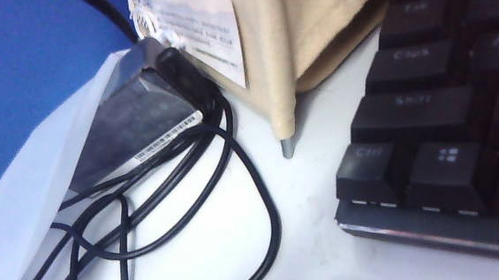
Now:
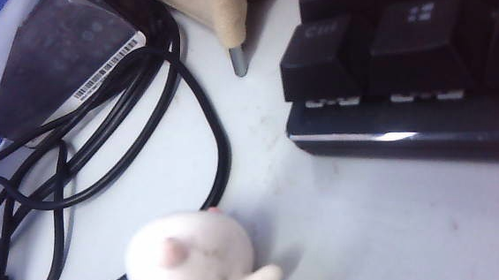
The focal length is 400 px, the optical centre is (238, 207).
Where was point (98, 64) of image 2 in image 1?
[160, 133]
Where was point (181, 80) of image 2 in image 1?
[233, 154]
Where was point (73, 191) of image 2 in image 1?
[134, 243]
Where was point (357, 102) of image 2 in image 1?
[395, 205]
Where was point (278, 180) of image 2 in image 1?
[324, 254]
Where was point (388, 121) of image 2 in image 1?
[421, 225]
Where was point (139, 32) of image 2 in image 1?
[197, 111]
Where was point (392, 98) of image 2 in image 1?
[423, 207]
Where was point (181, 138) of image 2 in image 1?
[235, 206]
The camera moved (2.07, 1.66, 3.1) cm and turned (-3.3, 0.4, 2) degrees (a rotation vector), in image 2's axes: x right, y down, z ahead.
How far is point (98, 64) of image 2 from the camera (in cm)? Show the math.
In image 1: (160, 133)
Lens distortion: small
Corrected for the turn = (160, 133) rotated by (3.3, -0.4, -2) degrees = (153, 112)
Shift in x = 153 − 98 = 55 px
Pixels from centre = 153 − 238 = -85 px
Depth = (focal length × move right − pixels from centre × move ahead) ÷ shift = (400 × 2.07 − (-85) × 3.1) ÷ 55 = (828 − (-263.5)) ÷ 55 = 1091.5 ÷ 55 = 19.8 cm
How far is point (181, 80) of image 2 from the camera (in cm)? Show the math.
In image 1: (233, 154)
Lens distortion: small
Corrected for the turn = (233, 154) rotated by (3.3, -0.4, -2) degrees = (228, 131)
Shift in y = 131 − 80 = 51 px
Pixels from centre = 131 − 207 = -76 px
Depth = (focal length × move down − pixels from centre × move ahead) ÷ shift = (400 × 1.66 − (-76) × 3.1) ÷ 51 = (664 − (-235.6)) ÷ 51 = 899.6 ÷ 51 = 17.6 cm
